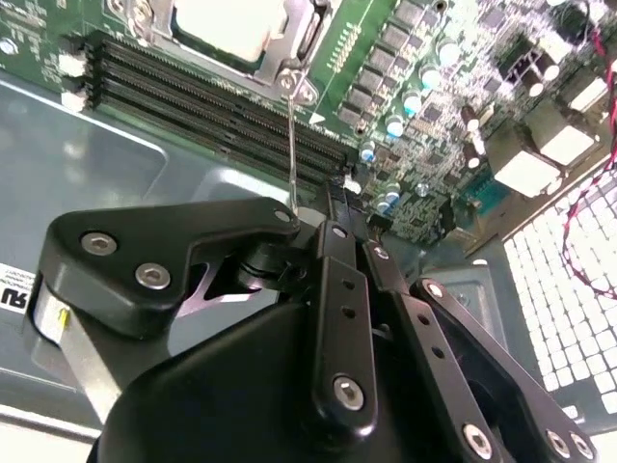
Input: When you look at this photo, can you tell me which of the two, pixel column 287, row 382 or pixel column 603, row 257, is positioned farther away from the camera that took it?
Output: Pixel column 603, row 257.
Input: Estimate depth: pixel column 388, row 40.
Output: About 6.3 inches.
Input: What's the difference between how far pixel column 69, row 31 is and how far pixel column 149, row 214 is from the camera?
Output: About 3.8 inches.
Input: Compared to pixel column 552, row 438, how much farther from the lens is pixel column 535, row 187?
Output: About 3.8 inches.
